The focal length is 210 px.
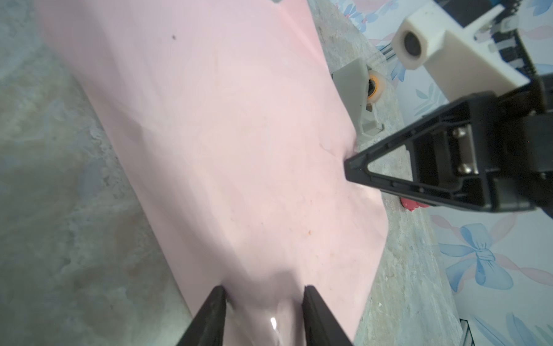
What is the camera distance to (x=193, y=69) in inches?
3.56

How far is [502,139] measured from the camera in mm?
127

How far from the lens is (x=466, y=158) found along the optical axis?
5.16 inches

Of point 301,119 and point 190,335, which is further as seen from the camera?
point 301,119

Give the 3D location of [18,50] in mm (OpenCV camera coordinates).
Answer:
(-138, -61, 105)

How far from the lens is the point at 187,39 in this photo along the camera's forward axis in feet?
0.289

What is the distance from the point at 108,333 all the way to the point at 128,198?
6.6 cm

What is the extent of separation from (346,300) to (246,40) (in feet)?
0.466

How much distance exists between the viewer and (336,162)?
14.9cm

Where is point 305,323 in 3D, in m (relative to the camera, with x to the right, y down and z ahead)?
(0.012, 0.060, 0.088)

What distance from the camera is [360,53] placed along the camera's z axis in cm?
50.0

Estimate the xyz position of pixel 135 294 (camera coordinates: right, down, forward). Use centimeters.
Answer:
(-8.1, 6.4, 11.3)

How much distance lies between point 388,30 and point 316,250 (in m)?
0.723

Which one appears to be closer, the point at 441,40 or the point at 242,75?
the point at 242,75

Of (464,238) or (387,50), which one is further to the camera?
(387,50)

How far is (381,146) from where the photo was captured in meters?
0.143

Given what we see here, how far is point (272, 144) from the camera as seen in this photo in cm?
11.2

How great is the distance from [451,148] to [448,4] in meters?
0.096

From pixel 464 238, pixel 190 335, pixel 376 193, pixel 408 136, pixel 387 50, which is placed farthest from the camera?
pixel 387 50

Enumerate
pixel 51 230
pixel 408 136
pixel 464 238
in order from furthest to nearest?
pixel 464 238, pixel 408 136, pixel 51 230

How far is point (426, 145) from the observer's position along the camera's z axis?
149mm

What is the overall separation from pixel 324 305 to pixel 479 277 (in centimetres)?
70.1

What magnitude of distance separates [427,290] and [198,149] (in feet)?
1.716
